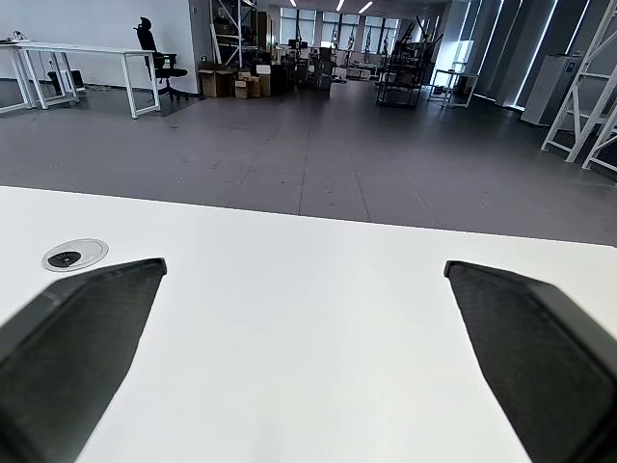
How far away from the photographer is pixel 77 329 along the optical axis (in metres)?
0.061

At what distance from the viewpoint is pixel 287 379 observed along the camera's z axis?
0.215m

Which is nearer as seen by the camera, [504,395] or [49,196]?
[504,395]

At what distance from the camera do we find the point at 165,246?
329 millimetres

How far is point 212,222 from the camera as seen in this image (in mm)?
381

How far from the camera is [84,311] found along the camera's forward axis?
2.50 inches

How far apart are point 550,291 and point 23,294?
1.175ft

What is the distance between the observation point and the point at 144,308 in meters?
0.090

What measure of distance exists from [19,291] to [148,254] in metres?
0.108

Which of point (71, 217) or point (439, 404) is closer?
point (439, 404)

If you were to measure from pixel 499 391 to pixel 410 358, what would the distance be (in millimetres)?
179

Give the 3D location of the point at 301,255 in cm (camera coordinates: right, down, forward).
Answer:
(-0.8, 0.9, 34.2)

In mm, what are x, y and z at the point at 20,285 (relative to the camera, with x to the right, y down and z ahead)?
(-260, 35, 262)

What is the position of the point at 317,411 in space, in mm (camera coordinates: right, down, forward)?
(7, 111, 198)

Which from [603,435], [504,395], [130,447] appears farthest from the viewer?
[130,447]

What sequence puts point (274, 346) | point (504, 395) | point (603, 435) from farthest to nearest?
point (274, 346) > point (504, 395) > point (603, 435)

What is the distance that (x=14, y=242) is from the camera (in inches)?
12.23

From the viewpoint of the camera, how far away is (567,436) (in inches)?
2.04

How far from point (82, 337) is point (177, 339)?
18.7 centimetres

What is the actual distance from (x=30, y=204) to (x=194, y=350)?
0.336 m

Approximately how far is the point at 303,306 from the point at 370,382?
89 mm

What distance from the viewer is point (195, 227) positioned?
36.8cm

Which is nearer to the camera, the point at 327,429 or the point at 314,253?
the point at 327,429
